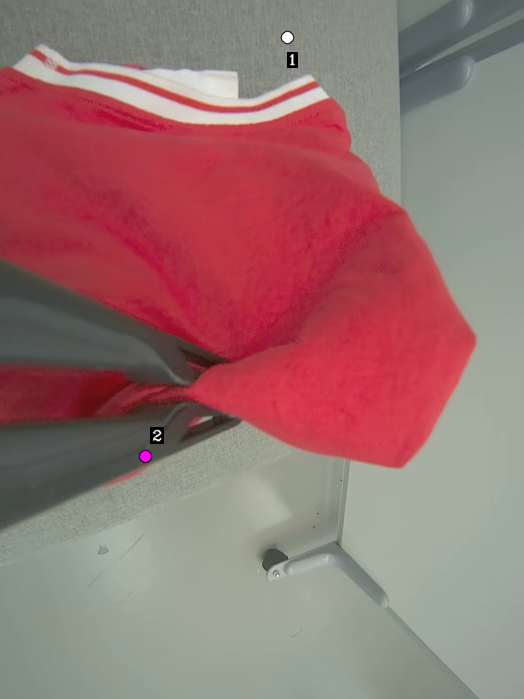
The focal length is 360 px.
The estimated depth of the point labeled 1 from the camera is 25 centimeters.
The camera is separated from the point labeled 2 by 7 centimeters.
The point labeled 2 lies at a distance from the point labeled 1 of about 30 centimeters.
